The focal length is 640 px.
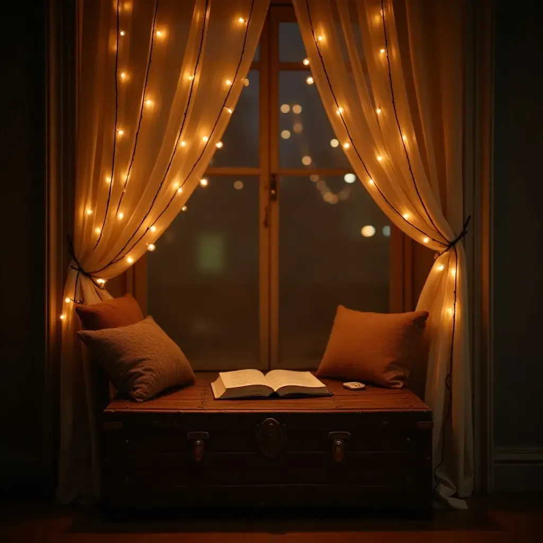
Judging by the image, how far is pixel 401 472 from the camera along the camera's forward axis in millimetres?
2461

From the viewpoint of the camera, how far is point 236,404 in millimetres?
2523

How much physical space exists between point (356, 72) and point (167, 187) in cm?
96

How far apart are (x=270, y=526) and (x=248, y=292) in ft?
4.02

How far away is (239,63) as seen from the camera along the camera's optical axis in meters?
2.76

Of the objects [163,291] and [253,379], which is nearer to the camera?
[253,379]

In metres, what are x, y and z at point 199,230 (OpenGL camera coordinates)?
(-0.38, 0.21, -3.31)

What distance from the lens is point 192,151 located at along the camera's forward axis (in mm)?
2773

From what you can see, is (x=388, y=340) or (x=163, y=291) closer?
(x=388, y=340)

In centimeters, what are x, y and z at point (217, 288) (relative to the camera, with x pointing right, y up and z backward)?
(-28, -9, -331)

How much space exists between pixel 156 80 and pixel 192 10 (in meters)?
0.38

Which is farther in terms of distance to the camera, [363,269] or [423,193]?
[363,269]

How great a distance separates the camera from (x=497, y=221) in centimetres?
293

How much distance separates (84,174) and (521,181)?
197cm

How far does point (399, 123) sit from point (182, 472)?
5.61 ft

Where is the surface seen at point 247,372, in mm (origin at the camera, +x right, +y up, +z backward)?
(-108, -453, -2855)

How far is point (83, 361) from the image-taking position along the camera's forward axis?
8.82 feet

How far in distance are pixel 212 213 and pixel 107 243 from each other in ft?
2.26

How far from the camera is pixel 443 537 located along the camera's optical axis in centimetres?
236

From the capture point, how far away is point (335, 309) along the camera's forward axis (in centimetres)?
335

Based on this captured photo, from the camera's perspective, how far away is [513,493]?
283cm
